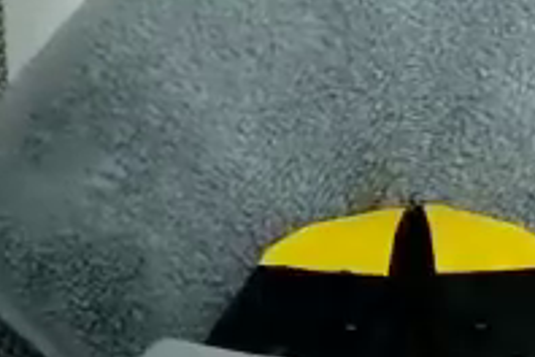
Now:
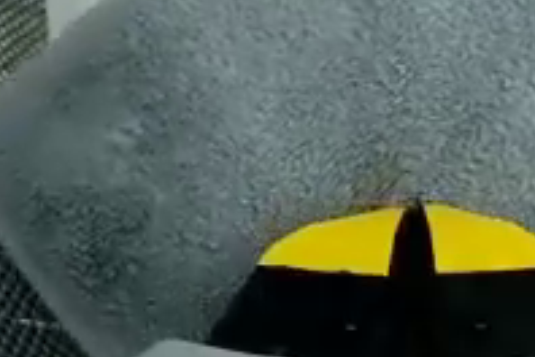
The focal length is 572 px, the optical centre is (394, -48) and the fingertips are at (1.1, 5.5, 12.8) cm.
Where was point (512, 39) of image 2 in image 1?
[482, 29]
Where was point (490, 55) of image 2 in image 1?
[462, 47]
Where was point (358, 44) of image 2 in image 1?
[329, 52]
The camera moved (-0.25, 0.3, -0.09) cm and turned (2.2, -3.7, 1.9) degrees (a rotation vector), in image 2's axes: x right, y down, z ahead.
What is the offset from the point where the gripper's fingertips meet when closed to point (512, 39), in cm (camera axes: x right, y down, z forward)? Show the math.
In image 1: (482, 29)
Lens distortion: too large to triangulate
Depth ≈ 14.1 cm
Right of the camera = (x − centre x) × depth / focal length = (512 − 394) × 14.1 / 572 = 2.9 cm
Down from the camera = (y − centre y) × depth / focal length = (39 − (-48)) × 14.1 / 572 = 2.1 cm
From the fingertips = (right, down, depth) − fingertips = (2.9, 2.1, 14.1) − (1.1, 5.5, 12.8) = (1.8, -3.4, 1.3) cm
Would closing now pinch that exact spot? no
